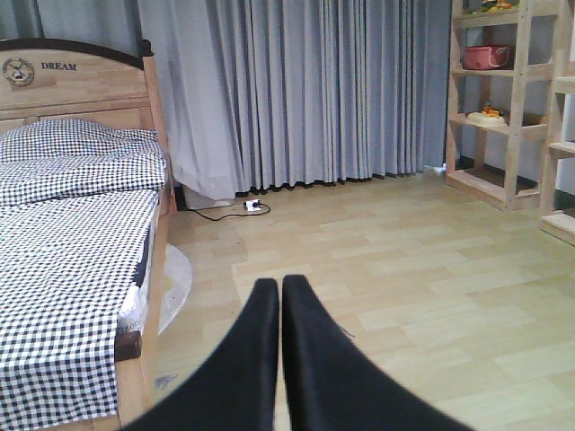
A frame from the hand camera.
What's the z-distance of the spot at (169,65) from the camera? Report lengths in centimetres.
292.6
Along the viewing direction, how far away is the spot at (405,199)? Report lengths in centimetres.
281.1
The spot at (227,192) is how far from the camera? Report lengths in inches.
123.5
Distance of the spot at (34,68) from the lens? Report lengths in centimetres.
264.1
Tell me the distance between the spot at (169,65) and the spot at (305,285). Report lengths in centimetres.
304.1
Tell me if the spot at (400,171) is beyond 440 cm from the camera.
no
